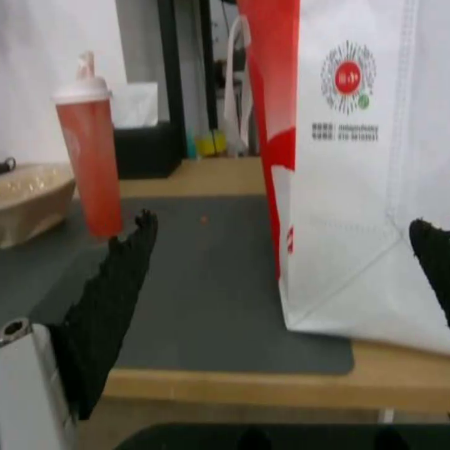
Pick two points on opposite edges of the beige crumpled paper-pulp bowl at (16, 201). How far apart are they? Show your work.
Real span ≈ 12.9 cm
Opposite edges: (5, 173), (32, 238)
Span in the image = √((32 - 5)² + (238 - 173)²) = 70 px
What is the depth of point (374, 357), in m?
0.311
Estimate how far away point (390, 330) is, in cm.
30.5
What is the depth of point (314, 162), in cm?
28.0
